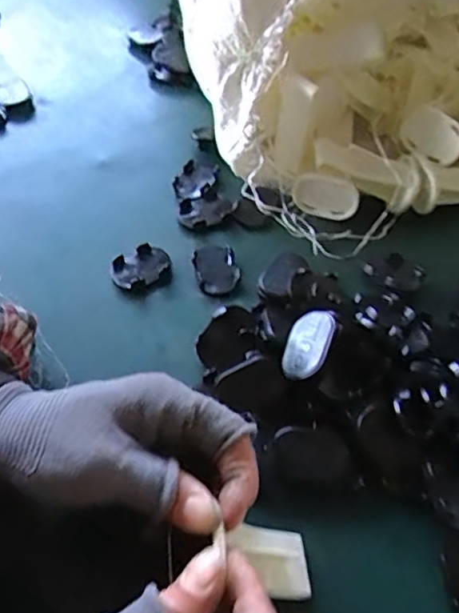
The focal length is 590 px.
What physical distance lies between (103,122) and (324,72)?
0.651 ft

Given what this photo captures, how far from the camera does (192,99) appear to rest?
533 mm

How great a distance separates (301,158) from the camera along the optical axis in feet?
1.48

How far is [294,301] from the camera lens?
383 millimetres

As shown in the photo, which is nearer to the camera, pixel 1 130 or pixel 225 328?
pixel 225 328

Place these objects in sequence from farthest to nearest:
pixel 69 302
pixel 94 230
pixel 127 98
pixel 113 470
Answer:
pixel 127 98 > pixel 94 230 > pixel 69 302 > pixel 113 470

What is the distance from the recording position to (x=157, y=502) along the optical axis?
0.798 ft

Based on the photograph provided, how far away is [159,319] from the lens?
1.289 ft

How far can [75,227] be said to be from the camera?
44.3 cm

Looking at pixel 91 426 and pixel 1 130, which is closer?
pixel 91 426

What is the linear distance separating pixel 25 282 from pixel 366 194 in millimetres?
261

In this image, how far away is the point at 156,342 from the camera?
0.38 m

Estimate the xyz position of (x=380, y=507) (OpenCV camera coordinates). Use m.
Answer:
(0.080, 0.107, 0.309)

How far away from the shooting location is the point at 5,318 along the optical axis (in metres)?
0.31

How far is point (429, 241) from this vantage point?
17.53 inches

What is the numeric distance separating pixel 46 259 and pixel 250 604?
0.29 m

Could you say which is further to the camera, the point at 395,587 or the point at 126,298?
the point at 126,298

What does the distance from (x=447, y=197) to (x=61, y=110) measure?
0.34 meters

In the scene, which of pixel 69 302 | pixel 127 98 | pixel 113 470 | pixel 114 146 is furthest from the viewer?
pixel 127 98

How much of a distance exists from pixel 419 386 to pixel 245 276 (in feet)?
0.47

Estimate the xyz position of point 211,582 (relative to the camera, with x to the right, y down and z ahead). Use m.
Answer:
(-0.007, 0.106, 0.220)

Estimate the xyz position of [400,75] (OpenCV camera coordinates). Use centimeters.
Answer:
(14.1, -19.0, 50.1)

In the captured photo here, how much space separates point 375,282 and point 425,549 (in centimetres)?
18.1
